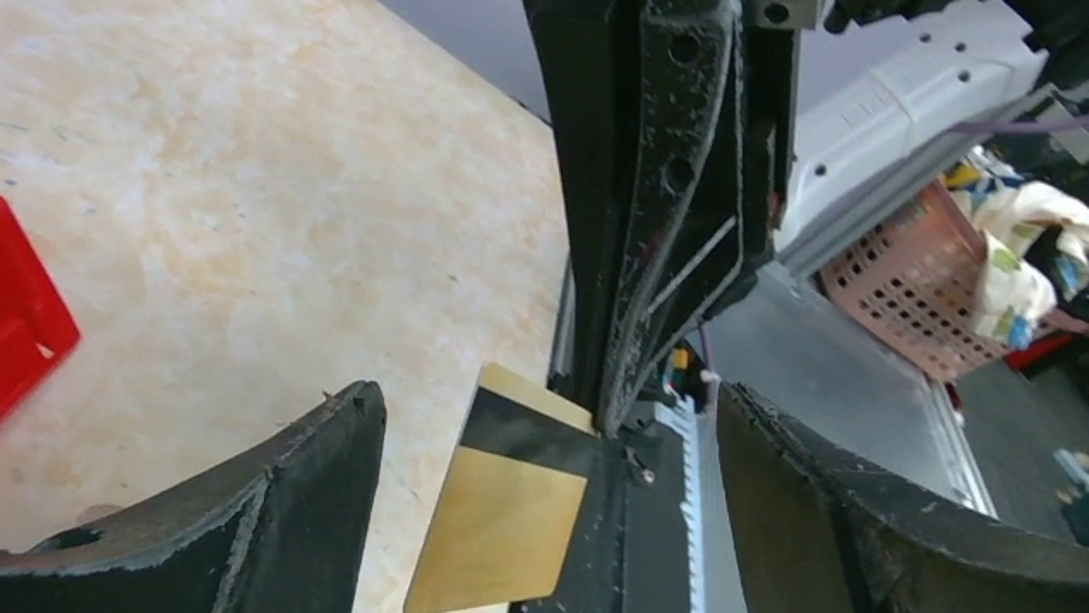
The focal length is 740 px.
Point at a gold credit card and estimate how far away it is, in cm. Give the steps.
Pixel: (496, 540)
Opposite edges: (475, 607), (546, 390)
Span in the image = √((546 - 475)² + (607 - 390)²) = 228 px
Real span ≈ 5.1 cm
Depth = focal length × real span / span in the image = 740 × 5.1 / 228 = 16.6 cm
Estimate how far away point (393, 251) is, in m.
0.484
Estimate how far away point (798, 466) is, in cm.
10.1
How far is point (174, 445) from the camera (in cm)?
32.0
